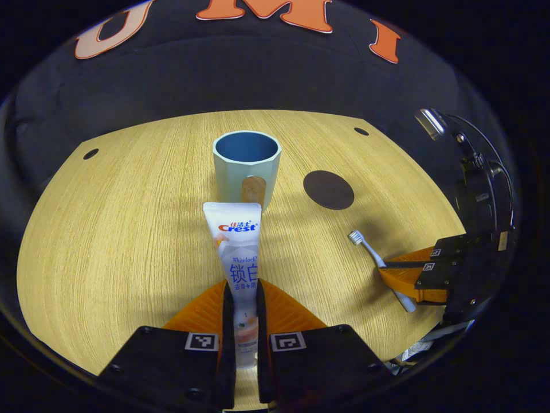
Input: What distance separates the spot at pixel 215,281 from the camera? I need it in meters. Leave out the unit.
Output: 0.179
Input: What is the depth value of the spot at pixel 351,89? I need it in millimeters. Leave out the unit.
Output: 478
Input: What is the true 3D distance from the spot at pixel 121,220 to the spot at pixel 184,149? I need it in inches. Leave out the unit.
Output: 8.5
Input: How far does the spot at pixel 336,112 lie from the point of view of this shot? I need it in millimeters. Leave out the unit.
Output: 584
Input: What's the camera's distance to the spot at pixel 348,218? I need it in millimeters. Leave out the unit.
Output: 270
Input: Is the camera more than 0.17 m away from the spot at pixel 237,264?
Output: no
